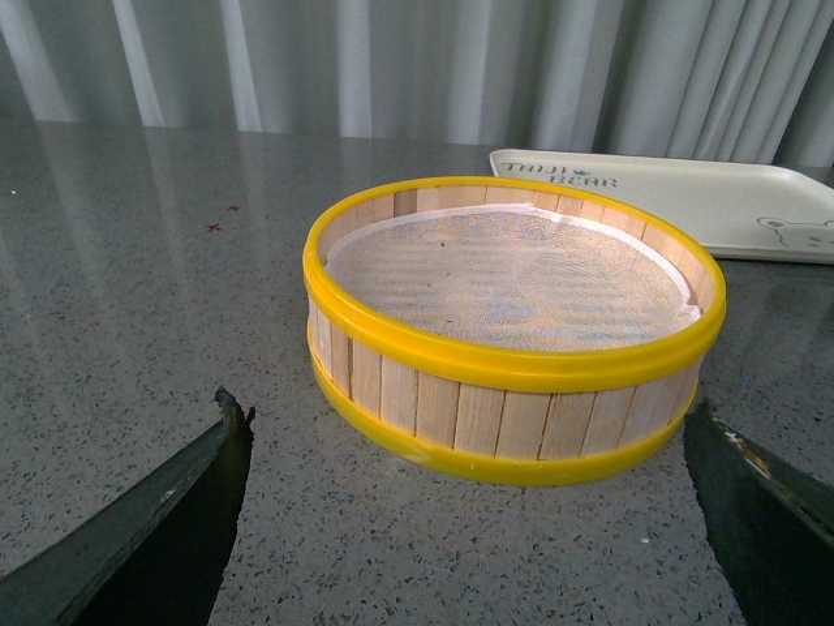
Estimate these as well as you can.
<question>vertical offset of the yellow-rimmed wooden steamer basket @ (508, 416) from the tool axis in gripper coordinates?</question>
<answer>Down by 66 mm</answer>
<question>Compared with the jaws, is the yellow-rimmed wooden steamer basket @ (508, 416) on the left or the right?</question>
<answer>Right</answer>
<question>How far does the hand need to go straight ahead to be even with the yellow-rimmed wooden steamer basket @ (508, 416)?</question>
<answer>About 81 mm</answer>
